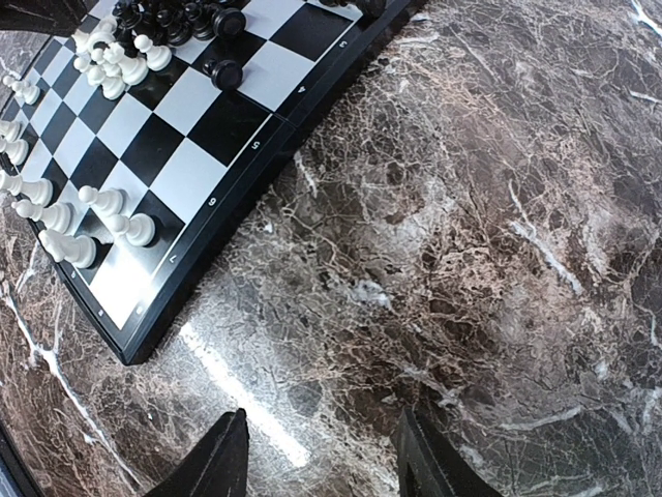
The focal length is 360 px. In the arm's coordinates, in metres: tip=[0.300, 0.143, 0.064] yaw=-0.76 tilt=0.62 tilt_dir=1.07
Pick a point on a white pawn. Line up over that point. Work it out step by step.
White pawn: at (159, 56)
Where the gripper would land: (345, 387)
Offset right in the image ≈ -0.097 m
Offset up in the image ≈ 0.169 m
Image right, in the arm's axes = (cos(yaw), sin(yaw)) = (cos(-0.76), sin(-0.76)) = (0.725, -0.689)
Image up, in the arm's axes = (-sin(yaw), cos(yaw)) = (0.689, 0.725)
Move = offset right × image right + offset up × image up = -0.097 × (0.725, -0.689) + 0.169 × (0.689, 0.725) = (0.046, 0.189) m
Target = tip + move = (0.300, 0.143) + (0.046, 0.189) = (0.346, 0.332) m
Distance to move = √(0.046² + 0.189²) = 0.195 m
Lined up before the move (within 0.02 m)? 0.195 ≥ 0.02, so no
